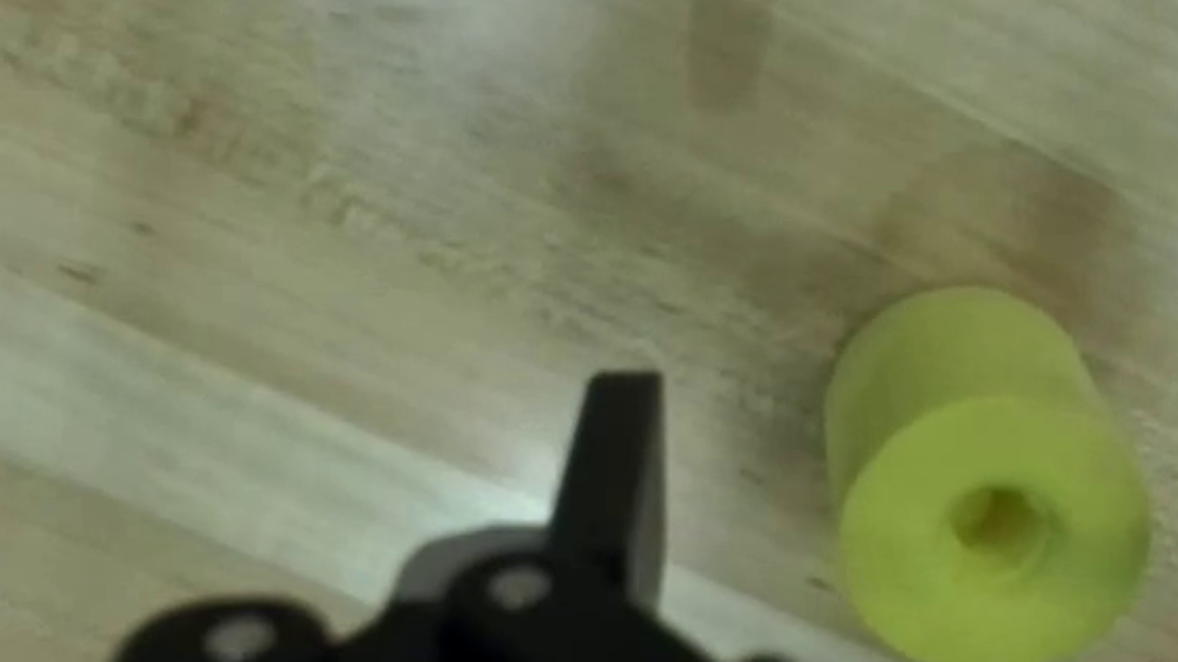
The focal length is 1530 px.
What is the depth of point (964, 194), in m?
0.206
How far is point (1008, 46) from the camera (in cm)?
20.0
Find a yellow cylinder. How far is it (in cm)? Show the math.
Pixel: (977, 452)
Opposite edges: (834, 499), (1134, 461)
Size in the image = sqrt((1134 - 834)^2 + (499 - 461)^2) = 302 px
Physical size: about 3.5 cm
Distance from the camera = focal length * physical size / size in the image = 1530 * 3.5 / 302 = 17.7 cm
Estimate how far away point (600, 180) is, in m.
0.204
